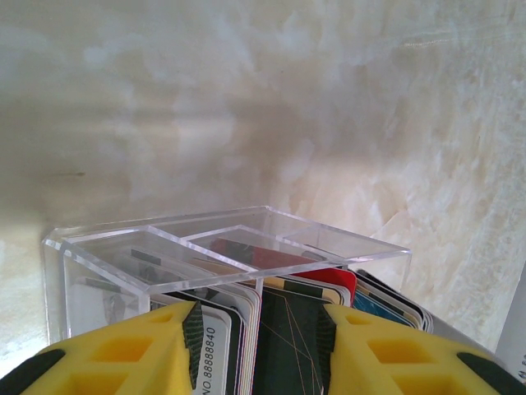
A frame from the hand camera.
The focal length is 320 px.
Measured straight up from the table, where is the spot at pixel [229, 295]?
~5.0 cm
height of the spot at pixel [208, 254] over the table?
~3.0 cm
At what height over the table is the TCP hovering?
~5.7 cm
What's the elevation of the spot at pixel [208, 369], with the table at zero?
~4.8 cm
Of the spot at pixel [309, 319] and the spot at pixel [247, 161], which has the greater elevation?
the spot at pixel [309, 319]
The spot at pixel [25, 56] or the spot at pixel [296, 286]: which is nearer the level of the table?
the spot at pixel [25, 56]
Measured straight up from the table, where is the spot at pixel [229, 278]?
~4.9 cm
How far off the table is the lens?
~11.9 cm
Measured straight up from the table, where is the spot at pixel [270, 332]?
~5.0 cm
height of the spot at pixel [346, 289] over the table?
~6.4 cm
